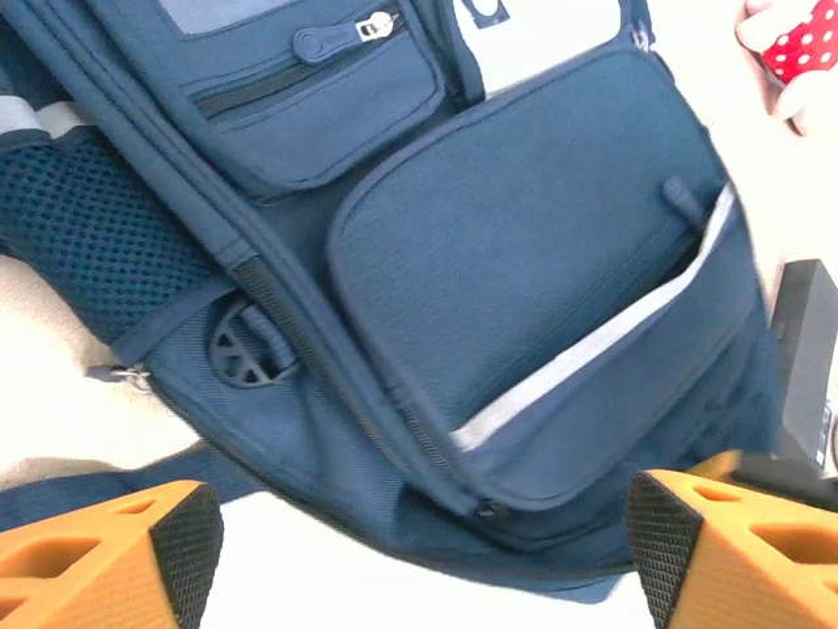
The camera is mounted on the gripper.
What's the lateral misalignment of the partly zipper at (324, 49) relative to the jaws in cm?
left by 3.8 centimetres

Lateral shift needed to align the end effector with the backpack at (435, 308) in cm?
right by 0.4 centimetres

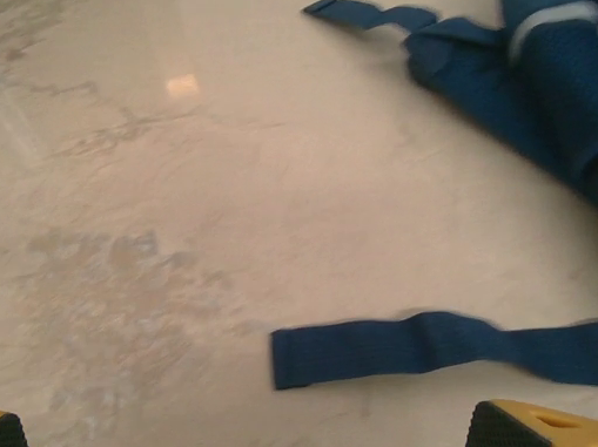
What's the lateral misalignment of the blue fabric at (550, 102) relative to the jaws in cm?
right by 13.8 centimetres

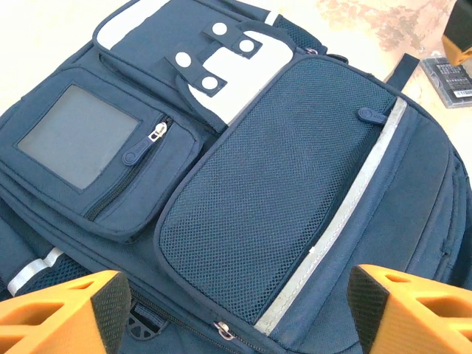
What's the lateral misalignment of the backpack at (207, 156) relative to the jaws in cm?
left by 2.4 centimetres

